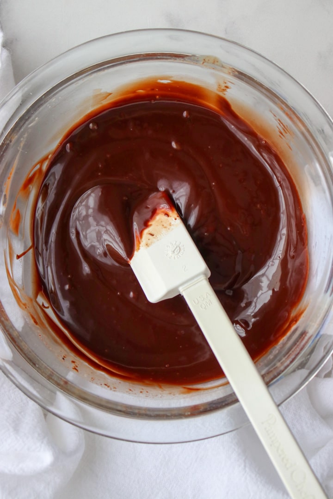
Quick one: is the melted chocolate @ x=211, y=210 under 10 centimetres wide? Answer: No
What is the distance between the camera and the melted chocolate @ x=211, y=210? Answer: 40.4 centimetres
